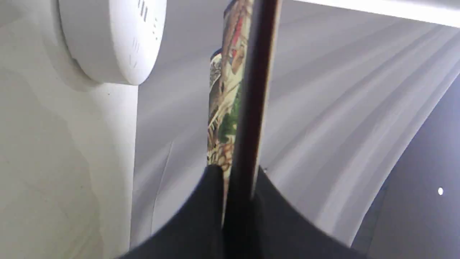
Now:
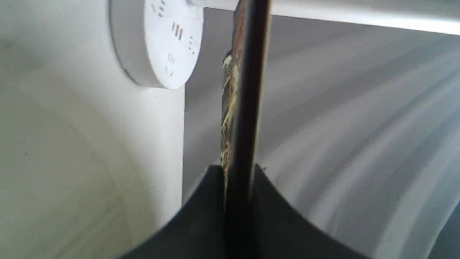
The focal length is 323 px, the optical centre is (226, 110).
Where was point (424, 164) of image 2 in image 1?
[354, 152]
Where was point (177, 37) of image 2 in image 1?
[142, 17]
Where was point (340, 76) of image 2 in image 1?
[281, 68]
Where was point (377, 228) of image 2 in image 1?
[312, 214]
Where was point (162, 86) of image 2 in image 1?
[125, 81]
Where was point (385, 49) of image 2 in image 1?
[323, 42]
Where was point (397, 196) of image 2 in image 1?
[330, 182]
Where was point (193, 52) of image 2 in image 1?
[156, 38]
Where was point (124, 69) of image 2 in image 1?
[73, 60]
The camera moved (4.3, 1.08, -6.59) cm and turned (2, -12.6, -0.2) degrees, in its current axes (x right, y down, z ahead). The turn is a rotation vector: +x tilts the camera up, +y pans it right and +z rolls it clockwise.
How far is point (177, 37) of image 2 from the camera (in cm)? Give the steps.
Same point in image 1: (142, 17)
Lens distortion: small
Corrected for the turn = (142, 17) rotated by (-2, 12.6, 0.2) degrees = (216, 32)
Disparity in x = 216 - 177 = 39 px
Pixels from centre = 216 - 226 = -10 px
Depth = (focal length · move right - pixels from centre · move ahead) / disparity = (323 · 4.3 - (-10) · (-6.59)) / 39 = (1388.9 - 65.9) / 39 = 1323 / 39 = 33.9 cm
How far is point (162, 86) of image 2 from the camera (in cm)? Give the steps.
Same point in image 1: (125, 81)
Lens distortion: small
Corrected for the turn = (125, 81) rotated by (-2, 12.6, 0.2) degrees = (199, 93)
Disparity in x = 199 - 162 = 37 px
Pixels from centre = 199 - 226 = -27 px
Depth = (focal length · move right - pixels from centre · move ahead) / disparity = (323 · 4.3 - (-27) · (-6.59)) / 37 = (1388.9 - 177.93) / 37 = 1210.97 / 37 = 32.7 cm
